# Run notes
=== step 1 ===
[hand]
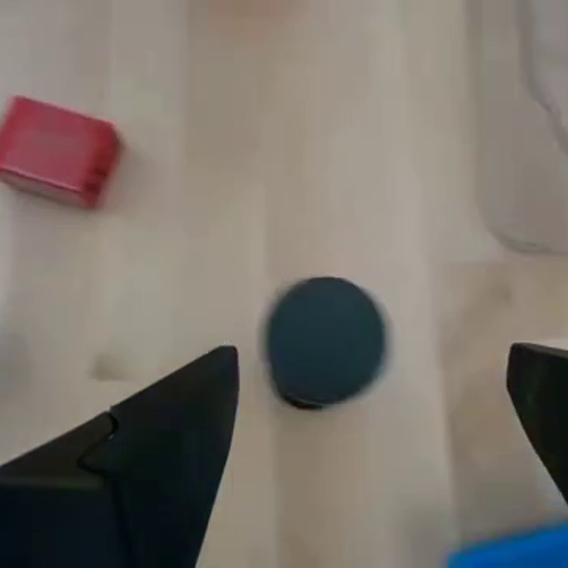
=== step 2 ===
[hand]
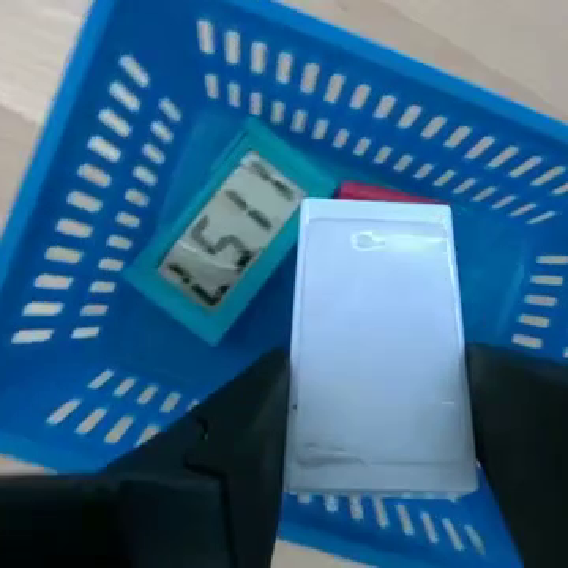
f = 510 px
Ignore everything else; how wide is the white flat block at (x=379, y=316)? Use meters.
approximately 0.034 m

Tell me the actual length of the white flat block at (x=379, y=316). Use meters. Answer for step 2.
approximately 0.061 m

